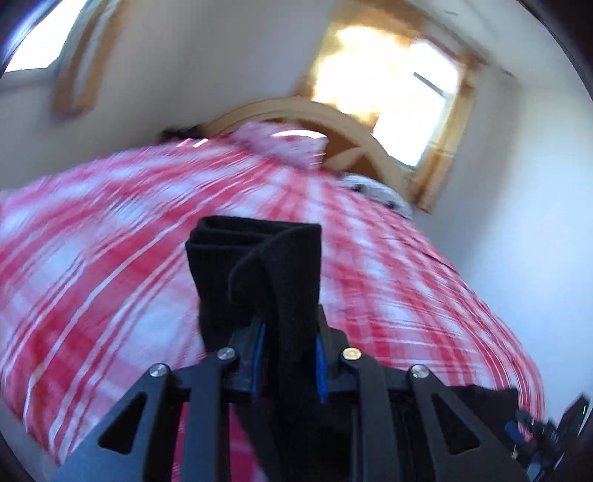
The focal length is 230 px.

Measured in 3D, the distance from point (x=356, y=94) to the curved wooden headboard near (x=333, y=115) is 0.30 m.
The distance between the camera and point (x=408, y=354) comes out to 0.27 m.
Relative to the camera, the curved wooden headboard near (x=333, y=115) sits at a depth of 1.53 m.
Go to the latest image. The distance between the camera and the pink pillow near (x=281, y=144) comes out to 1.22 m.
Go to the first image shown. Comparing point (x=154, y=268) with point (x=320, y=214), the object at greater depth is point (x=320, y=214).
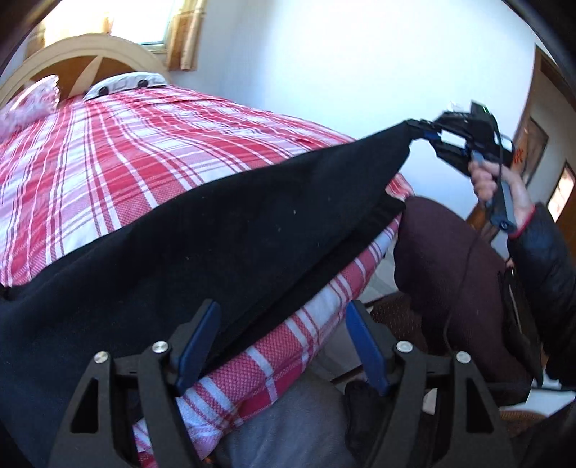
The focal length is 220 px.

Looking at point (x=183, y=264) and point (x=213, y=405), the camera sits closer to point (x=213, y=405).
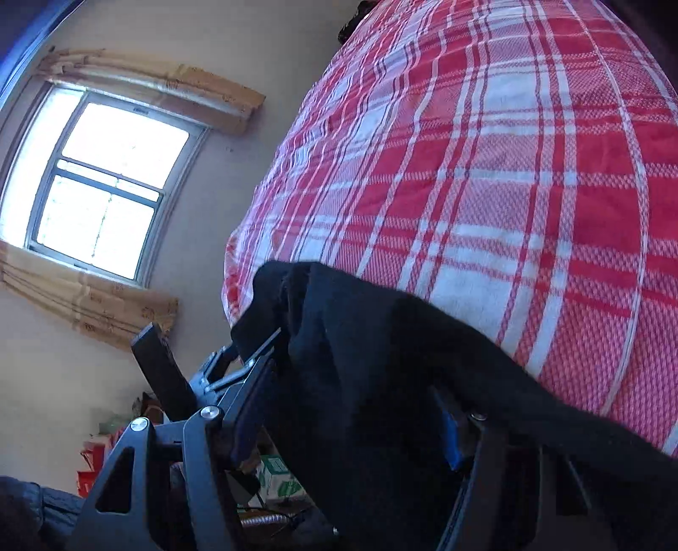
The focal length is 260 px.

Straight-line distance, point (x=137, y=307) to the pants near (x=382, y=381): 1.46 m.
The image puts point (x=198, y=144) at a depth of 1.10 m.
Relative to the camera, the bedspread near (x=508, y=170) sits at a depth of 0.10 m.
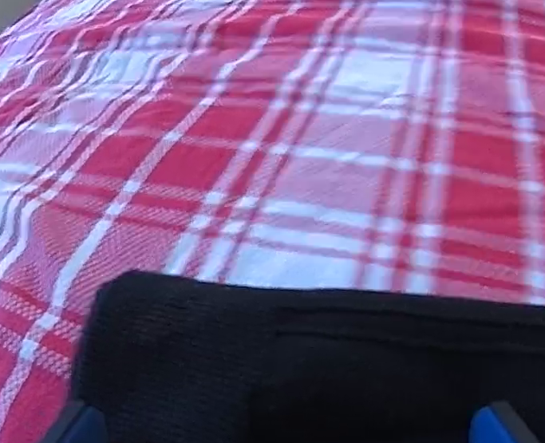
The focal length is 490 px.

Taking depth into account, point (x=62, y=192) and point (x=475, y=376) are 0.19 m apart.
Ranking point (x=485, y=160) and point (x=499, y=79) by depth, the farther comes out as point (x=499, y=79).
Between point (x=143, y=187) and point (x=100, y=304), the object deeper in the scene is point (x=143, y=187).
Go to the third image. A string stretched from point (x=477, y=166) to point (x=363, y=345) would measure 0.11 m.
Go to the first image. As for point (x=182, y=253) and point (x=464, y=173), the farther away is point (x=464, y=173).
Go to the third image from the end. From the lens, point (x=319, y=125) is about 0.69 m away.
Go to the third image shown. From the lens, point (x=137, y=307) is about 1.07 m away.
